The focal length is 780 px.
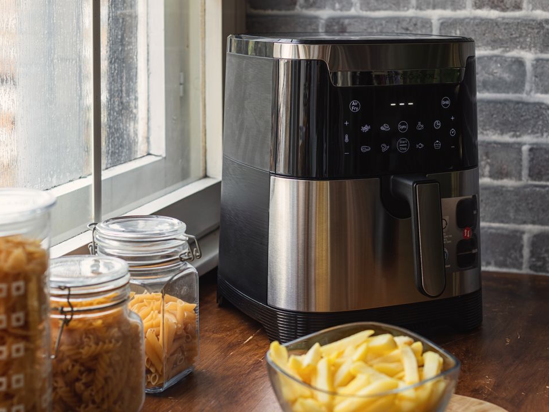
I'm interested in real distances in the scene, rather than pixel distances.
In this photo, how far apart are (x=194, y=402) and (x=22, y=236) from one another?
30 centimetres

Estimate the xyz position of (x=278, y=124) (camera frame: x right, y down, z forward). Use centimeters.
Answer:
(1, -10, 94)

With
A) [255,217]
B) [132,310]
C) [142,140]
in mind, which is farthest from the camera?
[142,140]

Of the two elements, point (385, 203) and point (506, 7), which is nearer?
point (385, 203)

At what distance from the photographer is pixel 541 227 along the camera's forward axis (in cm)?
132

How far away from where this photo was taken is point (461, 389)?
0.87 meters

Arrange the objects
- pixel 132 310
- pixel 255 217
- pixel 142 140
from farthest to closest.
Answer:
pixel 142 140 > pixel 255 217 > pixel 132 310

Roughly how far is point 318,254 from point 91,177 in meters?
0.33

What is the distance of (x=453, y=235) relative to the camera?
3.22 feet

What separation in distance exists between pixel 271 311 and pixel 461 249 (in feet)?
0.83

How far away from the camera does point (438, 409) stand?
0.70 meters

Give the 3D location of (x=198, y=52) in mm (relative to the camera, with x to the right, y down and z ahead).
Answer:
(-133, -268, 1360)

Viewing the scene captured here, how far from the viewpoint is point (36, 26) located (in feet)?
3.00

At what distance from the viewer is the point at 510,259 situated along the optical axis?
1.35m

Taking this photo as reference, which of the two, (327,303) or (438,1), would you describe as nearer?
(327,303)

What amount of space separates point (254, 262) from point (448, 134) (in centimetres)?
29

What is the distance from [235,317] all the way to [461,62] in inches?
17.9

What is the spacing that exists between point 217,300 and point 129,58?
1.24ft

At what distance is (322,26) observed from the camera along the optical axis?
1.37 meters

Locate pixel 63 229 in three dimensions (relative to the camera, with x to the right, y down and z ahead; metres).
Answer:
(-0.27, 0.03, 1.00)

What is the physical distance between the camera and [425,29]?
4.35ft

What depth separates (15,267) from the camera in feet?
2.03

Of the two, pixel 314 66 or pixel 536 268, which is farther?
pixel 536 268
